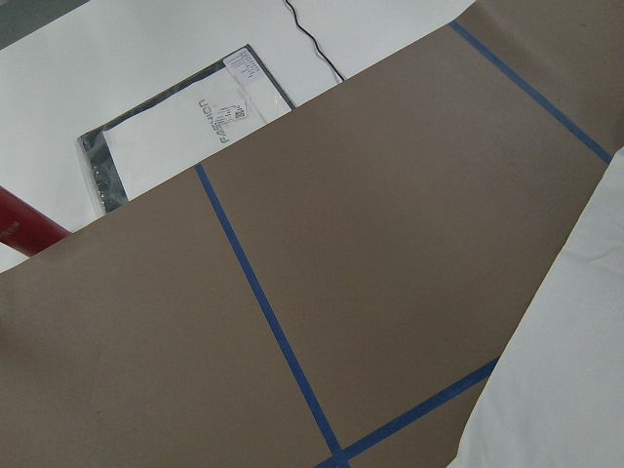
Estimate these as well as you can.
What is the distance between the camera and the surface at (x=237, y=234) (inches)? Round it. 21 in, roughly.
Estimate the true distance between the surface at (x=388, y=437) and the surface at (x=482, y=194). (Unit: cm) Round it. It's about 27 cm.
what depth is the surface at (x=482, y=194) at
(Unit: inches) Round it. Its depth is about 20 in.
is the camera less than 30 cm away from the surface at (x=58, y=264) nope
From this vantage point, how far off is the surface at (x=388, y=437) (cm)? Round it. That's 42 cm.
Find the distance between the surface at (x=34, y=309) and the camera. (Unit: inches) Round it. I'd estimate 22 in.
